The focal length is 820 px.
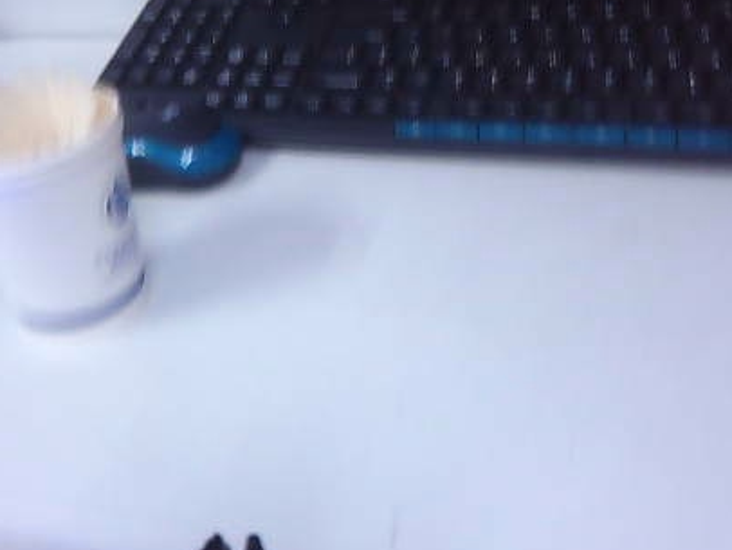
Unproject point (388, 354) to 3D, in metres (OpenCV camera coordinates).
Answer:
(0.008, 0.030, 0.316)

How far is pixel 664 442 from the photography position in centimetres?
27.2

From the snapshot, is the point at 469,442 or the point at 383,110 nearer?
the point at 469,442

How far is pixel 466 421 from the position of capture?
0.287 meters

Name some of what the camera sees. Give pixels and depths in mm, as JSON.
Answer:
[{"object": "table", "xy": [487, 394], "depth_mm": 295}, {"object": "cup", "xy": [44, 204], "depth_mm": 290}]

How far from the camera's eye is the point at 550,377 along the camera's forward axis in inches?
11.75

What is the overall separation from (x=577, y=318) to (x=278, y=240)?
143mm

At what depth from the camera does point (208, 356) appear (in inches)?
12.84

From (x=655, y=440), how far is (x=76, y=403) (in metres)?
0.208

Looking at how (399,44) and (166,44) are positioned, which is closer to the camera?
(399,44)

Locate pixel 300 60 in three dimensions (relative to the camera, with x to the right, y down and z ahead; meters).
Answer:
(-0.039, -0.128, 0.481)

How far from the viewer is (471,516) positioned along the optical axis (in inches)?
10.22

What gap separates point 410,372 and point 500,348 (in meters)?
0.035

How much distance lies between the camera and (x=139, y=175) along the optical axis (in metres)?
0.433

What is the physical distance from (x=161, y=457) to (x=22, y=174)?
11.0 cm

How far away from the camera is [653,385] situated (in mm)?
292

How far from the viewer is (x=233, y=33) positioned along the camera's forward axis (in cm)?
51.3

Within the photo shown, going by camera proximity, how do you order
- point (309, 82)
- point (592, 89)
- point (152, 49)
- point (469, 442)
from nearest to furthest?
point (469, 442), point (592, 89), point (309, 82), point (152, 49)
